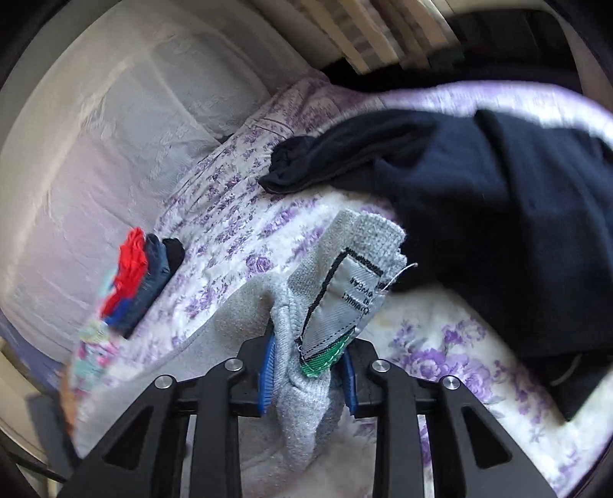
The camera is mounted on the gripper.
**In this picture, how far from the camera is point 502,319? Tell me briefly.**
The camera is separated from point 502,319 by 8.1 centimeters.

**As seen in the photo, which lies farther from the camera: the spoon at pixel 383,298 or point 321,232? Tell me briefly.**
I'd need a view that shows the spoon, and this one doesn't.

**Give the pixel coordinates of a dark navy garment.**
498,215

